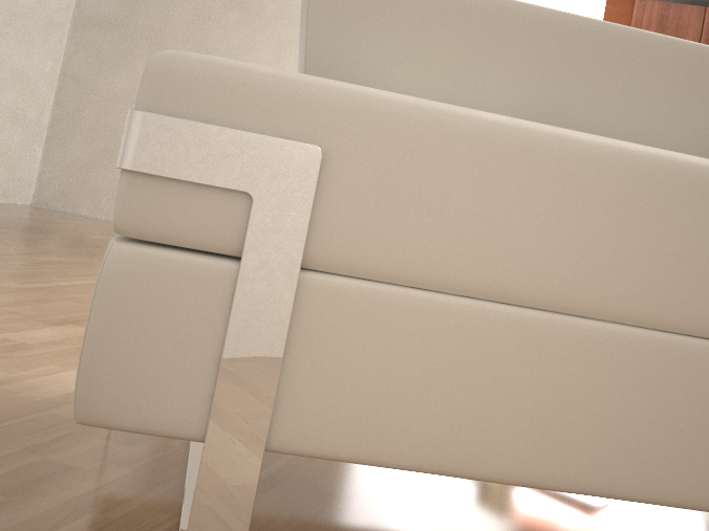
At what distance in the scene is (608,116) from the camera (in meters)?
1.15

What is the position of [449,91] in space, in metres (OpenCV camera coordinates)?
(0.12, -0.21, 1.12)

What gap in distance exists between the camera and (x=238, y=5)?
19.0 feet

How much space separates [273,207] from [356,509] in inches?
25.6

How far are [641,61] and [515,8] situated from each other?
0.59 ft

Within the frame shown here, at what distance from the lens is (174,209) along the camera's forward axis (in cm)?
94

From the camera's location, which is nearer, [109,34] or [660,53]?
[660,53]

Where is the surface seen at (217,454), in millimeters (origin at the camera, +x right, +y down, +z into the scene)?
(-137, 187, 966)

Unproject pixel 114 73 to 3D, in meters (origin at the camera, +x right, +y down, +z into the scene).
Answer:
(-1.59, -1.27, 6.04)

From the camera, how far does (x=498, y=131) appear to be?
3.22ft

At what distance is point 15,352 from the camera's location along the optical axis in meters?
2.03

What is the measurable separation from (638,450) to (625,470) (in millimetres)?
26

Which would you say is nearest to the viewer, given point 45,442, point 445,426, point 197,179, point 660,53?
point 197,179

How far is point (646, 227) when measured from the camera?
101 cm

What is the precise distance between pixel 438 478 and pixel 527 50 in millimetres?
853

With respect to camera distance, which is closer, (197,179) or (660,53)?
(197,179)

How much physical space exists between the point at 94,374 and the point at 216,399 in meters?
0.12

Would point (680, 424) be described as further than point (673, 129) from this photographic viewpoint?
No

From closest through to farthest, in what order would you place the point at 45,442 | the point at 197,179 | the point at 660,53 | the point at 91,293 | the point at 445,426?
the point at 197,179, the point at 445,426, the point at 660,53, the point at 45,442, the point at 91,293

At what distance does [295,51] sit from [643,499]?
4.95 meters

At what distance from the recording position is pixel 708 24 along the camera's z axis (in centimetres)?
772

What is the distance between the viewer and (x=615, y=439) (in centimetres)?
103

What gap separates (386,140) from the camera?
963mm
